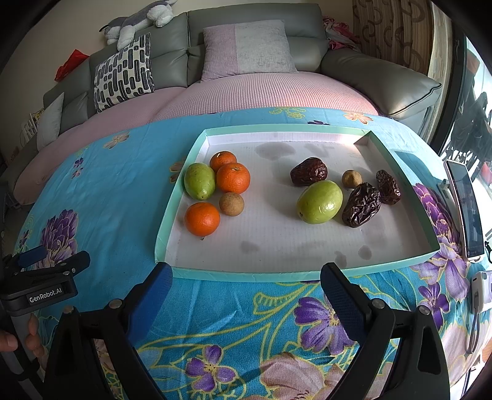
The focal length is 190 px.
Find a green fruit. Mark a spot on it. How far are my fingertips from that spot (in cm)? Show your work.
Where the fingertips would meet: pixel (246, 263), depth: about 12.9 cm
Green fruit: pixel (199, 181), depth: about 20.0 cm
Ahead = object depth - fingertip depth = 20.0 - 12.9 = 7.1 cm
Right of the fingertips: about -5.1 cm
Down from the fingertips: about -7.0 cm
Distance = sqrt(ahead^2 + right^2 + down^2) = sqrt(7.1^2 + (-5.1)^2 + (-7.0)^2) = 11.2 cm
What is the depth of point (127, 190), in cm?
26.1
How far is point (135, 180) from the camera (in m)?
0.274
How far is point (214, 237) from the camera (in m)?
0.193
